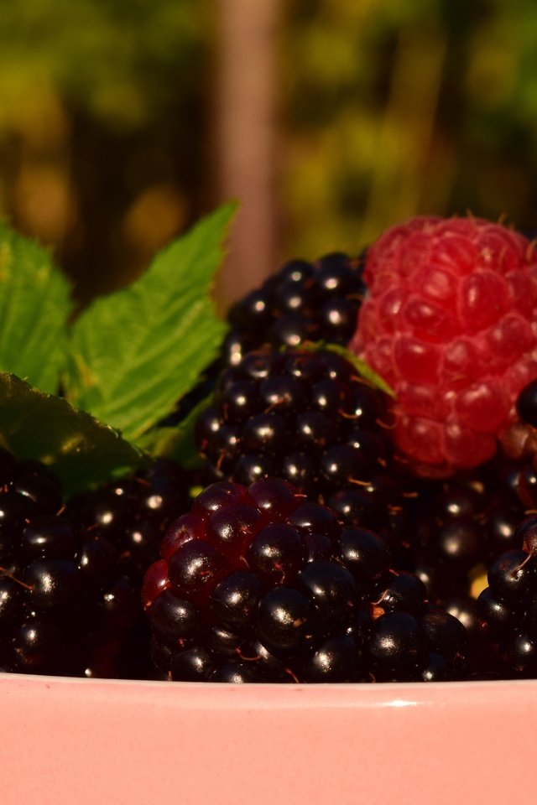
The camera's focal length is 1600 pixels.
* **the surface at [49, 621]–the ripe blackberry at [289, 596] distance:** 2 cm
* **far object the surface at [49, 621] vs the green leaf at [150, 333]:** the green leaf at [150, 333]
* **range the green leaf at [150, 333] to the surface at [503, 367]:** 4 cm
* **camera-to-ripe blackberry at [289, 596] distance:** 12 cm
